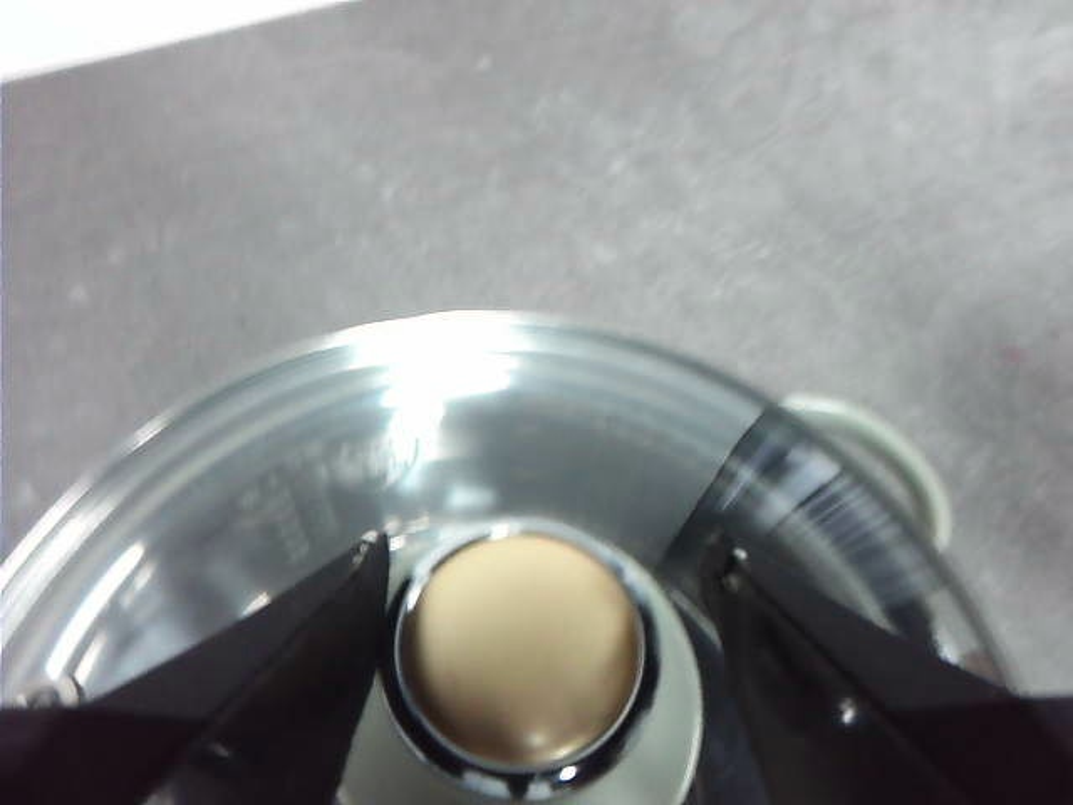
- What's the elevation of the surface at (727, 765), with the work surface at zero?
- 4 cm
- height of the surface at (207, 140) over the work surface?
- 0 cm
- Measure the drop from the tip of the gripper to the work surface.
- 19 cm
